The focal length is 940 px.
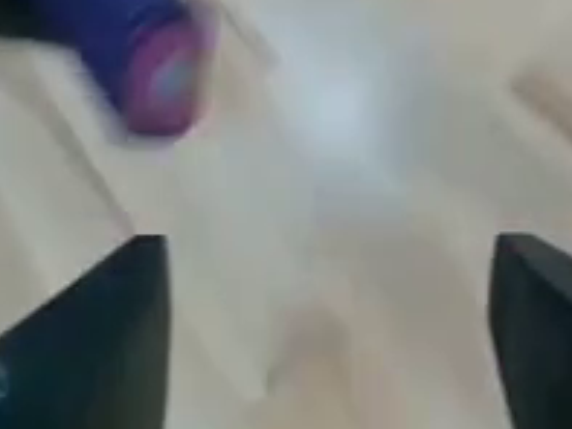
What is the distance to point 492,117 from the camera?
29.3cm

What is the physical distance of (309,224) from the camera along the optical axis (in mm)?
320

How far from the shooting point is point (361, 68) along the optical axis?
326mm

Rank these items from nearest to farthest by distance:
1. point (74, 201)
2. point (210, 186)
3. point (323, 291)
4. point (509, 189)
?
point (509, 189), point (323, 291), point (210, 186), point (74, 201)

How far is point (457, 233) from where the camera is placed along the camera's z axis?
0.289 meters

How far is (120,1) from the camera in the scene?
15.8cm

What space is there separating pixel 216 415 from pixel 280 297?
45 mm

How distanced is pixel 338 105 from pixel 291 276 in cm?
6.1

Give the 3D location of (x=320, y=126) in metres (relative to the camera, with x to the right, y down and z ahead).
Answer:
(0.012, -0.031, 0.329)

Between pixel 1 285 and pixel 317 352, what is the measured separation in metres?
0.161

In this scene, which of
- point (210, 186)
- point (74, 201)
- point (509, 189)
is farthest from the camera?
point (74, 201)

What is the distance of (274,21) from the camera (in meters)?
0.354

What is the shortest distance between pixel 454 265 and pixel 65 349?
221 mm

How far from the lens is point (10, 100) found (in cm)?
43.4

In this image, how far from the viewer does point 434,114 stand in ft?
0.999

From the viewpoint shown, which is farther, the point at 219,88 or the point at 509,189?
the point at 219,88

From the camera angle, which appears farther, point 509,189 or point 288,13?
point 288,13

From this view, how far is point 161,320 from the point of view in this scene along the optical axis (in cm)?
9.4

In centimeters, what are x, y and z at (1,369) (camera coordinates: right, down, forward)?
(-2.2, 1.2, 7.3)

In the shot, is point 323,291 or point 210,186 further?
point 210,186

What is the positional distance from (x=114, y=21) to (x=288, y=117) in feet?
0.600

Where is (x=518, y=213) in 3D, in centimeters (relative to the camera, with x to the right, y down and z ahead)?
(6.8, -0.1, 28.0)

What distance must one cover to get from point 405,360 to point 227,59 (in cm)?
14.1
